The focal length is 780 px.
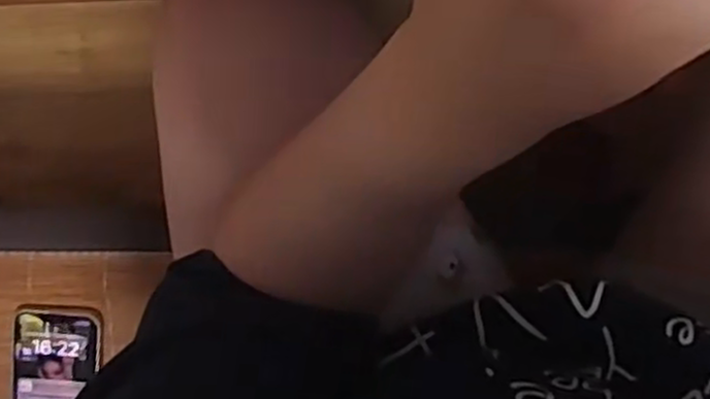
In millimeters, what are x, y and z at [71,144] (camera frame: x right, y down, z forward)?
(-392, -75, 1041)

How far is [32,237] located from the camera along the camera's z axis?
0.736 m

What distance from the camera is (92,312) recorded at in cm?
62.7

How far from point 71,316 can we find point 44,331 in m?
0.026

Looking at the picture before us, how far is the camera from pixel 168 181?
1.647 feet

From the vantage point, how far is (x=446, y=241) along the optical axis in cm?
52.0

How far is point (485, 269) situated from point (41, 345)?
361 mm

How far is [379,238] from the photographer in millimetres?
336

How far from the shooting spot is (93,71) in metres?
1.013

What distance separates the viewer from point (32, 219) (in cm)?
73.5

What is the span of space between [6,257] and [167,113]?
0.226m

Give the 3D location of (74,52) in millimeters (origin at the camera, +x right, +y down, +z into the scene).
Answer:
(-372, -196, 995)

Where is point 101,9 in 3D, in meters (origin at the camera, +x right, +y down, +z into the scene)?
(-0.329, -0.247, 0.977)

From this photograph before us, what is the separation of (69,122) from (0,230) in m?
0.351

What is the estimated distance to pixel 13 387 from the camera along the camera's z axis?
0.626 m

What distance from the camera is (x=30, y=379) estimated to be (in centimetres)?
63.2

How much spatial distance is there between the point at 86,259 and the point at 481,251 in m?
0.310
